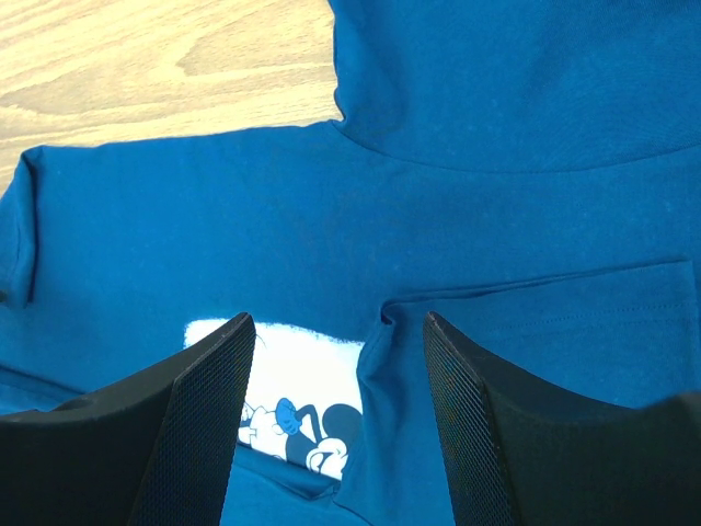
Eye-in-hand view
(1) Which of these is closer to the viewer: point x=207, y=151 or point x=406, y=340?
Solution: point x=406, y=340
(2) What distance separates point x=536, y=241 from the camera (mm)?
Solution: 204
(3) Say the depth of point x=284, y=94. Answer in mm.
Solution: 245
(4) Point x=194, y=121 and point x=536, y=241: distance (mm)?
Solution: 214
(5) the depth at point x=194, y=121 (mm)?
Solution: 270
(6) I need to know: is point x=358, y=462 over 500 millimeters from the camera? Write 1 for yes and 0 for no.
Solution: 0
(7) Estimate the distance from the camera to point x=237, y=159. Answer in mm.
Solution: 260
